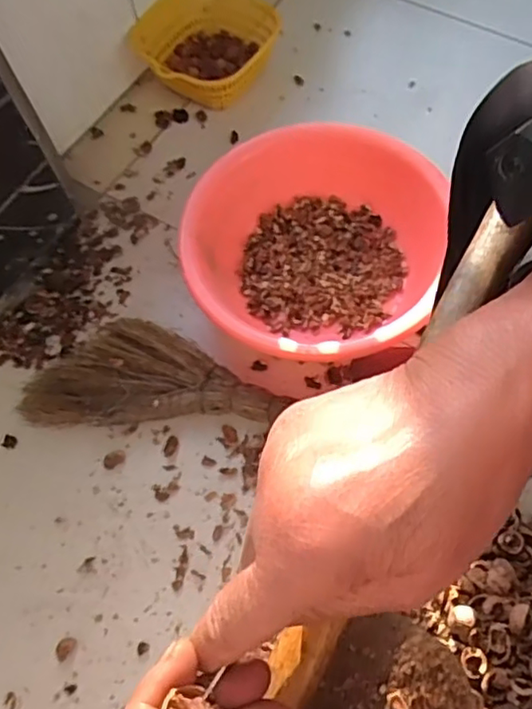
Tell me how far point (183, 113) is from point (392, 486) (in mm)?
947

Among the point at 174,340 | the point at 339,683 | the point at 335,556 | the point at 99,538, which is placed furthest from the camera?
the point at 174,340

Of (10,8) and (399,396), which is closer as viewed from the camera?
(399,396)

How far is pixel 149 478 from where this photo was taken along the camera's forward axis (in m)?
0.766

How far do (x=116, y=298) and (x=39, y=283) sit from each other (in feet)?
0.373

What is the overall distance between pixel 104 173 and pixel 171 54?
222 millimetres

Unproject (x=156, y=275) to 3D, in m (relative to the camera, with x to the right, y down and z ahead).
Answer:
(-0.148, -0.108, 0.896)

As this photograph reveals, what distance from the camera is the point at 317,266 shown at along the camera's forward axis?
0.854 meters

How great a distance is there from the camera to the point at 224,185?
84.2cm

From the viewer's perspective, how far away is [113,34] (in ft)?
3.199

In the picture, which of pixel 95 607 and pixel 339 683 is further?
pixel 95 607

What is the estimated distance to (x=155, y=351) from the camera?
0.804 m

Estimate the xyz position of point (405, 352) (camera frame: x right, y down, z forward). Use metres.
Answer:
(0.179, -0.002, 0.779)

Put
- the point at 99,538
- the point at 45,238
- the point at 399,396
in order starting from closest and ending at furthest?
1. the point at 399,396
2. the point at 99,538
3. the point at 45,238

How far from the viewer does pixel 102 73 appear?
3.325 ft

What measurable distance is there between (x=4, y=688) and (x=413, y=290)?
669mm

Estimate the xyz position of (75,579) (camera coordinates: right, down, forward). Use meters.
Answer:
(-0.215, 0.258, 0.724)

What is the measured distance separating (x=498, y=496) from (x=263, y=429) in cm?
58.5

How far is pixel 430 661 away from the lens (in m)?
0.257

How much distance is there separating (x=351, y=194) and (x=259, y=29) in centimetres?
38.5

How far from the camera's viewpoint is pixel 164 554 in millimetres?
724

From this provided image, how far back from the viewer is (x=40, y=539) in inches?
29.44

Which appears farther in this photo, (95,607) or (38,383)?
(38,383)
